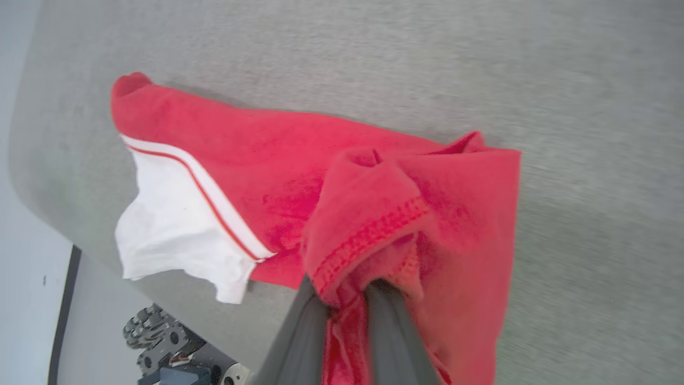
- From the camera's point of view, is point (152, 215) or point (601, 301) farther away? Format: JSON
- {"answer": "point (152, 215)"}
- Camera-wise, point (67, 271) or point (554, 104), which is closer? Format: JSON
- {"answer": "point (554, 104)"}
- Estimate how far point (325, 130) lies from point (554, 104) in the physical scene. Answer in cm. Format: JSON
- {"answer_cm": 12.8}
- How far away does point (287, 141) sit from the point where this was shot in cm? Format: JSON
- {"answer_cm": 17.2}
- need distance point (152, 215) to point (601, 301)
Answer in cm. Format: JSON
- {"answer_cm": 29.6}
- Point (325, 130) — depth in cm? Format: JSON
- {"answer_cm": 16.7}
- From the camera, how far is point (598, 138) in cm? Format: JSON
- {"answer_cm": 13.0}
